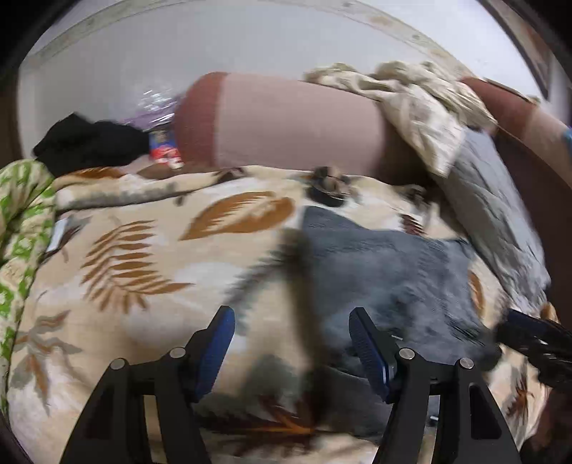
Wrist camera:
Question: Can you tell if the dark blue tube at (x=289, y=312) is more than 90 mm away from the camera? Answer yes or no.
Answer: I don't see any dark blue tube in this image.

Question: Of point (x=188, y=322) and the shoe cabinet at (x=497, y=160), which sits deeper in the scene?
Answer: I can't see the shoe cabinet here.

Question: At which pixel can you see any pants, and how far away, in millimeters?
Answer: (x=386, y=271), 173 mm

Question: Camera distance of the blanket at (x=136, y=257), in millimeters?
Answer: 213 mm.

